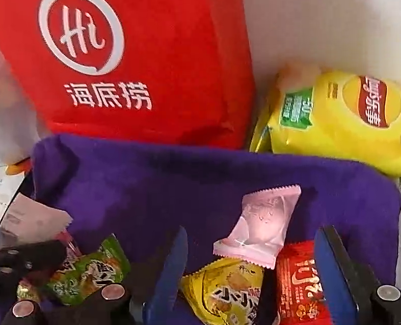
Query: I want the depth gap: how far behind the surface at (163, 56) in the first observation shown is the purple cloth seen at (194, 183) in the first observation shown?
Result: 7cm
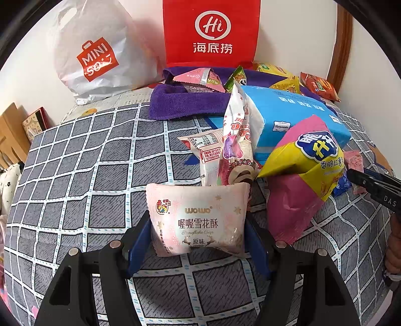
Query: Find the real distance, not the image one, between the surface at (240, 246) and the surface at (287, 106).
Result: 14cm
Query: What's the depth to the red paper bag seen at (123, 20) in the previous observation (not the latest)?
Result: 20cm
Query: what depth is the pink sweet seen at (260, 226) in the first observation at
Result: 23cm
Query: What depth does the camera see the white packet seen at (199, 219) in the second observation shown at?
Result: 9cm
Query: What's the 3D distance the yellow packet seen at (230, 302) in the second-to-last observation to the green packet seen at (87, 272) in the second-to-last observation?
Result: 11cm
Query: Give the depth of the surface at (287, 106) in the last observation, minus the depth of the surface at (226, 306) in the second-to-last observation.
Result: -3cm
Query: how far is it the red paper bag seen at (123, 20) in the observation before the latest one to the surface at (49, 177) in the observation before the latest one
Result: 19cm
